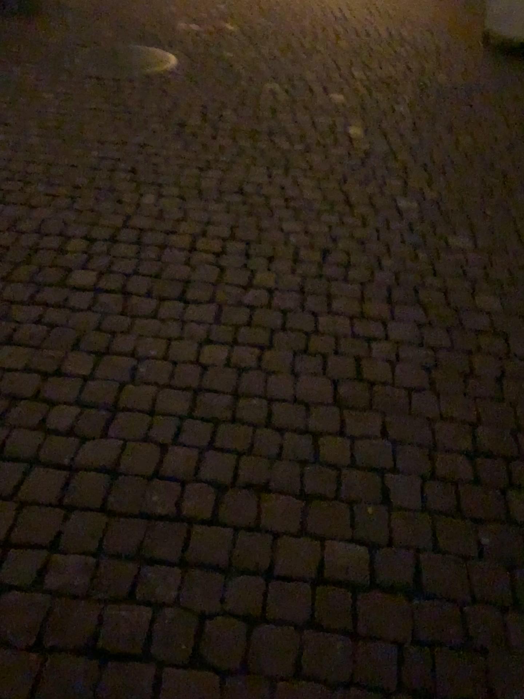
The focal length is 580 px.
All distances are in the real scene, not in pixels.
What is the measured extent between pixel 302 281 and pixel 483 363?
2.22ft

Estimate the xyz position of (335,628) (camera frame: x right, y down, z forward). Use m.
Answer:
(0.16, 0.60, 1.23)

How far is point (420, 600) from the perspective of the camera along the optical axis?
127 cm

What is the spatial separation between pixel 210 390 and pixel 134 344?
12.4 inches

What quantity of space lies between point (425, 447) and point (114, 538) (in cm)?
86

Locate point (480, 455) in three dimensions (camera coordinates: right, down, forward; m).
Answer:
(0.63, 0.33, 1.67)

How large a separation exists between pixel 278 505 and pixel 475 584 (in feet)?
1.57

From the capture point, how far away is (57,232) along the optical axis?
2348 millimetres

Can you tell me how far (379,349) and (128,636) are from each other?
1.09 m

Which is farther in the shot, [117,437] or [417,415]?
[417,415]

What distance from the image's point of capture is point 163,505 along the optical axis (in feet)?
4.70

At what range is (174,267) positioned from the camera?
85.1 inches

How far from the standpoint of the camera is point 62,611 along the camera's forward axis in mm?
1217

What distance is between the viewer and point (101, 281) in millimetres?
2092

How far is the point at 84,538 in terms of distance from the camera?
135 cm

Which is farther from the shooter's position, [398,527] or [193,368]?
[193,368]

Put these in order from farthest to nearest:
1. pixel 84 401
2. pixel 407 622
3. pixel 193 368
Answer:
pixel 193 368
pixel 84 401
pixel 407 622

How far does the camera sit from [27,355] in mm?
1814

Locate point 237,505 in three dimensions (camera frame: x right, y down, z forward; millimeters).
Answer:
(-59, 406, 1451)

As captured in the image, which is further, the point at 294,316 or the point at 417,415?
the point at 294,316

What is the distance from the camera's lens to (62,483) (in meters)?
1.46

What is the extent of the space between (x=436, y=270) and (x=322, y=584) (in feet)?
4.55

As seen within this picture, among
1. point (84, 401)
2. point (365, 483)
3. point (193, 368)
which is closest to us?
point (365, 483)
